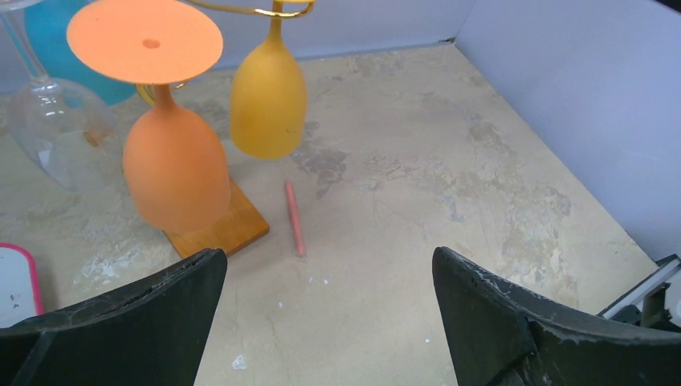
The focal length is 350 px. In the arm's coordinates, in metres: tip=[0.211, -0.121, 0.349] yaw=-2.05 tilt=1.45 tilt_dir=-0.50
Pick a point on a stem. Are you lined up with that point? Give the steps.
Stem: pixel (18, 34)
Where the gripper would land if it went straight down: (275, 373)
Error right in the image: about -0.202 m
Error up in the image: about 0.148 m
Image right, in the arm's axes = (cos(yaw), sin(yaw)) = (cos(-2.05), sin(-2.05)) = (-0.461, -0.887)
Image up, in the arm's axes = (-sin(yaw), cos(yaw)) = (0.887, -0.461)
Move = error right * image right + error up * image up = -0.202 * (-0.461, -0.887) + 0.148 * (0.887, -0.461) = (0.224, 0.111) m
Target = tip + move = (0.211, -0.121) + (0.224, 0.111) = (0.435, -0.010) m
Length of the move = sqrt(0.224^2 + 0.111^2) = 0.250 m
Lined up (within 0.02 m)? 0.250 >= 0.02, so no
